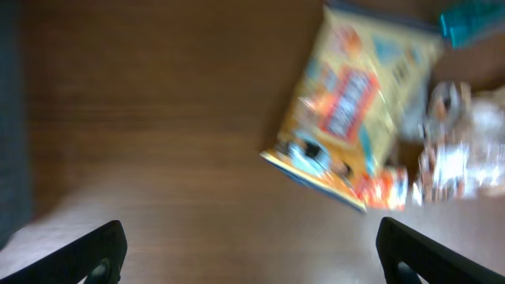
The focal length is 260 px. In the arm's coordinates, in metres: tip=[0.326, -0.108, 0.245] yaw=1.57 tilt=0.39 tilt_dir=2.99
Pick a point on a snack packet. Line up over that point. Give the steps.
Snack packet: at (375, 54)
Where the gripper would land: (240, 154)
Gap right in the image ≈ 0.157 m
Gap up in the image ≈ 0.124 m
Image right, in the arm's axes = (cos(yaw), sin(yaw)) = (cos(1.57), sin(1.57)) = (0.001, 1.000)
Image up, in the arm's axes = (-sin(yaw), cos(yaw)) = (-1.000, 0.001)
Move = gap right × image right + gap up × image up = 0.157 × (0.001, 1.000) + 0.124 × (-1.000, 0.001) = (-0.124, 0.157) m
New position = tip + move = (0.326, -0.108) + (-0.124, 0.157) = (0.202, 0.049) m
Length of the move = √((-0.124)² + 0.157²) = 0.200 m
Lined up to begin with (within 0.02 m)? 0.200 ≥ 0.02, so no
